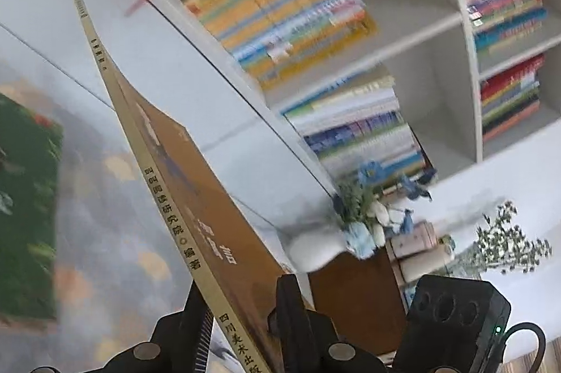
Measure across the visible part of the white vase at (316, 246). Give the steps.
Actual size ≈ 9.3 cm
Edge pixels: (308, 231), (325, 264)
Apparent size = √((325 - 308)² + (264 - 231)²) = 37 px
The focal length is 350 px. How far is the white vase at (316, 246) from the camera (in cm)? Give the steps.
Depth = focal length · actual size / apparent size = 350 · 9.3 / 37 = 88.0 cm
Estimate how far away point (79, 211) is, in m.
0.376
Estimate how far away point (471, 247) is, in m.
1.004
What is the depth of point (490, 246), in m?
1.002
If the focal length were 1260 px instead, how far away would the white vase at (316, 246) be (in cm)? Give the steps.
Depth = focal length · actual size / apparent size = 1260 · 9.3 / 37 = 316.7 cm
